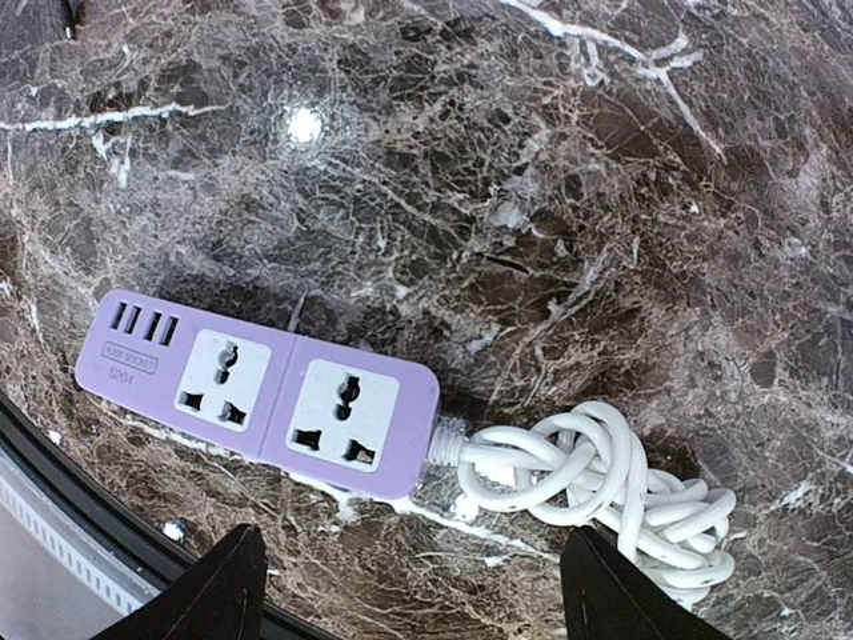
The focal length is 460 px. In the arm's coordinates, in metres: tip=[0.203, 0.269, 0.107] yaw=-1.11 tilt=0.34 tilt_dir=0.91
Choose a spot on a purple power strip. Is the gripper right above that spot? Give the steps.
Purple power strip: pixel (336, 414)
Going straight down, the gripper lands at: (445, 436)
Gap right in the picture ≈ -0.038 m
Gap up in the picture ≈ 0.011 m
Picture right, in the arm's axes = (cos(yaw), sin(yaw)) = (cos(-1.11), sin(-1.11)) = (0.445, -0.896)
Picture up, in the arm's axes = (-sin(yaw), cos(yaw)) = (0.896, 0.445)
Move = gap right × picture right + gap up × picture up = -0.038 × (0.445, -0.896) + 0.011 × (0.896, 0.445) = (-0.007, 0.039) m
Goal = tip + move = (0.203, 0.269) + (-0.007, 0.039) = (0.196, 0.308) m
Distance to move = √((-0.007)² + 0.039²) = 0.040 m
Lined up (within 0.02 m)? 0.040 ≥ 0.02, so no
